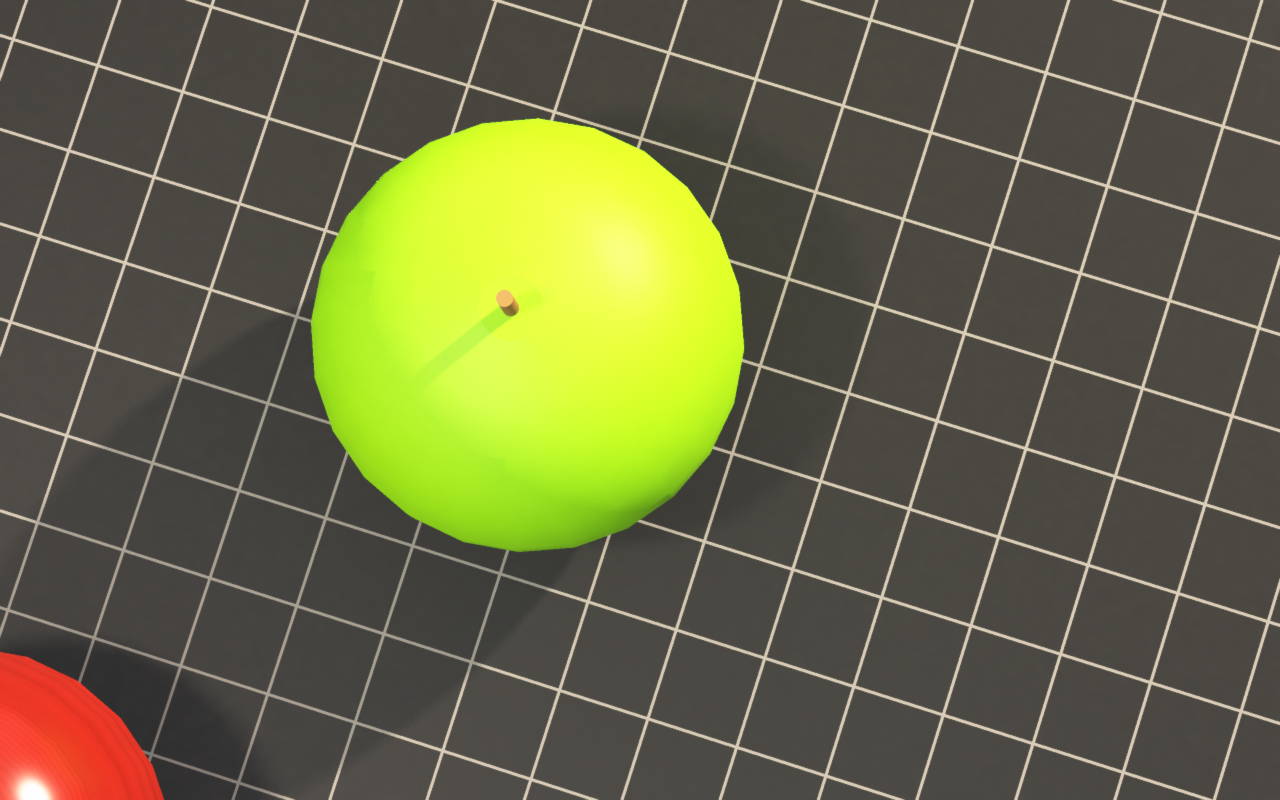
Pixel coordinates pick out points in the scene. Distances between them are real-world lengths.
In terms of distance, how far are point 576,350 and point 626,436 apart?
0.051ft

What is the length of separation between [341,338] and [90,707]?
6.8 cm

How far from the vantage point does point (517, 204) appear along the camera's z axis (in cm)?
51.0

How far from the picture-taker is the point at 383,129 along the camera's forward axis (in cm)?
57.2

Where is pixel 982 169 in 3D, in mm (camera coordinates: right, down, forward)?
(56, -37, 566)

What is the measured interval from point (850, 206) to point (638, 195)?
0.061 metres

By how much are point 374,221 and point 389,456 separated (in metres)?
0.035

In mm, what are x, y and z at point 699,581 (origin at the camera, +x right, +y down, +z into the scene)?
(10, 29, 561)

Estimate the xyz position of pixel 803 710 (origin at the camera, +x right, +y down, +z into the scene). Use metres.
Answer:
(0.026, 0.050, 0.557)

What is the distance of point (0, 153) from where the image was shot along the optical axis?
0.575 m

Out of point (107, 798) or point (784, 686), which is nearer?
point (107, 798)

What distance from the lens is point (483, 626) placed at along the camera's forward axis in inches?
22.11

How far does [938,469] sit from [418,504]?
9.0cm

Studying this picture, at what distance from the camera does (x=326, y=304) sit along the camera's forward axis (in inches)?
20.57

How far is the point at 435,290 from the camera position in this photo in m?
0.508

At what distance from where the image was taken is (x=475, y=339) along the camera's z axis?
1.658ft

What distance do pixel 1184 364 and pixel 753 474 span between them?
0.072 m

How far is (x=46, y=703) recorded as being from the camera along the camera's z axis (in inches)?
20.38

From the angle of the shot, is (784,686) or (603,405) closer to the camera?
(603,405)

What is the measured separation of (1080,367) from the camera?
561 millimetres
